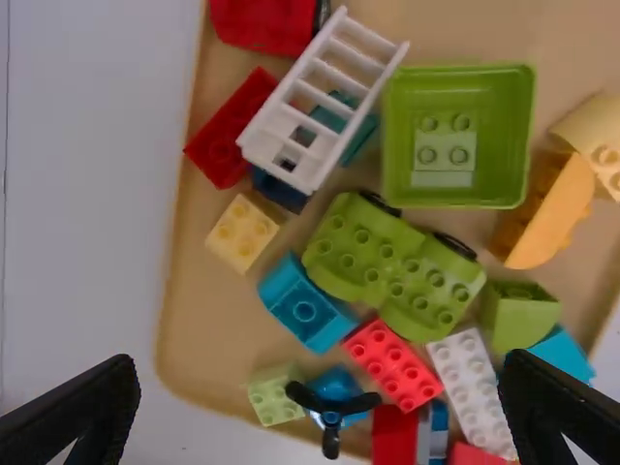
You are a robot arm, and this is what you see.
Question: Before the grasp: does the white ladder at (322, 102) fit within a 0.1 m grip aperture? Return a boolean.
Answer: True

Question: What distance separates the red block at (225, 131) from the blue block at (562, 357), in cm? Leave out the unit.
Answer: 22.4

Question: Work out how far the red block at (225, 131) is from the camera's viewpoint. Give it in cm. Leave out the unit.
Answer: 20.9

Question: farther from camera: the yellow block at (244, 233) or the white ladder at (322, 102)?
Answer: yellow block

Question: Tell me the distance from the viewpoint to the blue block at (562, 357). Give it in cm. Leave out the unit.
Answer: 20.6

